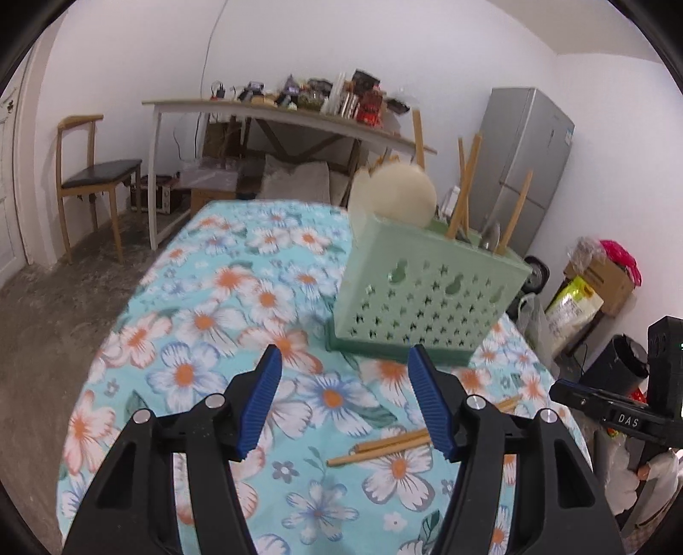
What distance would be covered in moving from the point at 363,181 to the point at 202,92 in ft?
8.00

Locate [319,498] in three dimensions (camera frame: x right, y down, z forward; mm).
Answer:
(-15, 139, 131)

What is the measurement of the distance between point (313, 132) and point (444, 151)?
45.74 inches

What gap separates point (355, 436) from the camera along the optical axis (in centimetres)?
17.8

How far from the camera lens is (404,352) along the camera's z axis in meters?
0.26

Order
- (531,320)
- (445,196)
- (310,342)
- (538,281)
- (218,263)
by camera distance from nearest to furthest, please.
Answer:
(310,342) → (218,263) → (531,320) → (538,281) → (445,196)

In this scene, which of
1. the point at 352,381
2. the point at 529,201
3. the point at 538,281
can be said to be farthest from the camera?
the point at 529,201

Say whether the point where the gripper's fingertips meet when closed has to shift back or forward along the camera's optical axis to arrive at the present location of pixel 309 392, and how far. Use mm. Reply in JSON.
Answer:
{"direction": "forward", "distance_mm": 68}

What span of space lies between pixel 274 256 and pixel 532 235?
230.7cm

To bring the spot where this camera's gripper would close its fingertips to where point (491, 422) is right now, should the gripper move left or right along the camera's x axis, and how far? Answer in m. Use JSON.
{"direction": "right", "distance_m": 0.045}

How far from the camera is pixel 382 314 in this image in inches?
9.13

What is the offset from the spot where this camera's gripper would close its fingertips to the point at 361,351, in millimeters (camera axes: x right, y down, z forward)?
(19, 27, 120)

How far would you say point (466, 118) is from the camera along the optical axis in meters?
1.79

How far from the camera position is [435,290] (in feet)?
0.73

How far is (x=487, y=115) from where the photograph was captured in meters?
1.68

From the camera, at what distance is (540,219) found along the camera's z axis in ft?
5.62

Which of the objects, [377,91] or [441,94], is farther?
[441,94]

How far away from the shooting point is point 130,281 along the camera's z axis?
0.84 m

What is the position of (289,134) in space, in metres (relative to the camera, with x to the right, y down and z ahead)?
(-0.387, -1.125, 1.673)

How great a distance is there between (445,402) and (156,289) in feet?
0.99

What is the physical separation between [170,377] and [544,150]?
2364 millimetres

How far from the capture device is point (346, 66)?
1.56 metres

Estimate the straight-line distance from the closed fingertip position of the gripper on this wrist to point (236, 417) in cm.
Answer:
7.0

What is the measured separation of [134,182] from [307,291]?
1688mm

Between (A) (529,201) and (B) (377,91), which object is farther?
(A) (529,201)

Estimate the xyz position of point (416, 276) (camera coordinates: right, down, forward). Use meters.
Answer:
(0.062, -0.009, 0.211)
